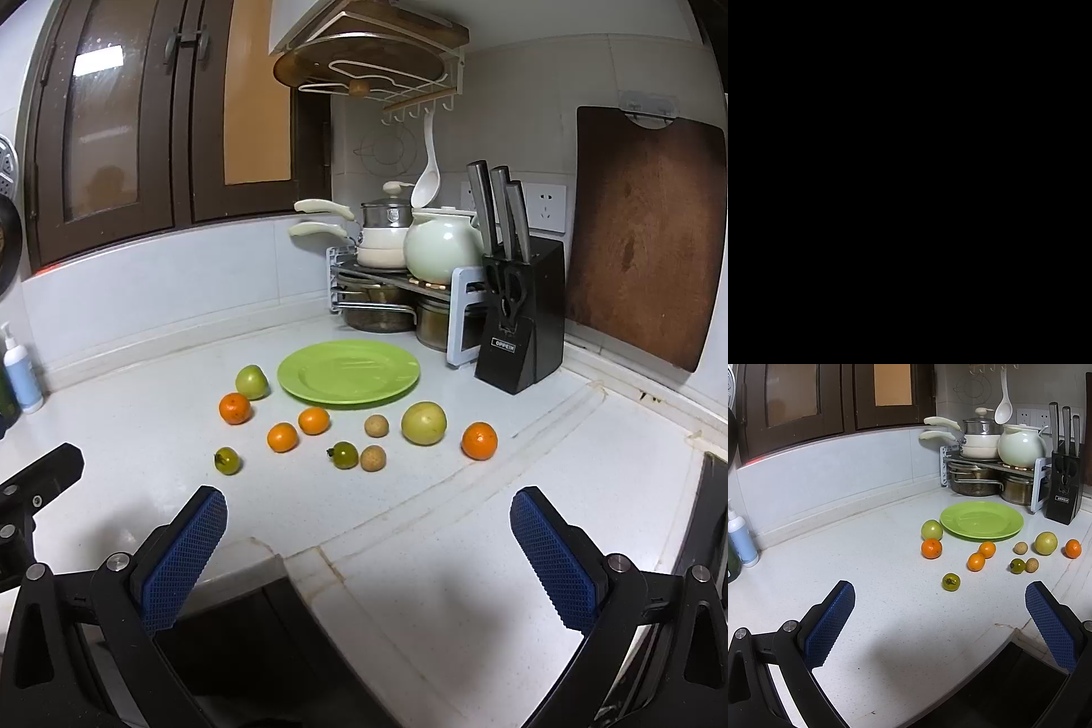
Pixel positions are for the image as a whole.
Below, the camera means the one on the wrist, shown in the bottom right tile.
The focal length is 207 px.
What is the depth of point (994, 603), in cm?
29.9
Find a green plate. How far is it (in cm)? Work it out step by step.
Location: (981, 520)
Opposite edges: (939, 519), (1023, 524)
Span in pixels = √((1023 − 939)² + (524 − 519)²) = 84 px
True span ≈ 21.6 cm
Depth = focal length × true span / span in pixels = 207 × 21.6 / 84 = 53.2 cm
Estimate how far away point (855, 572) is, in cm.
37.4
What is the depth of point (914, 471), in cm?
74.8
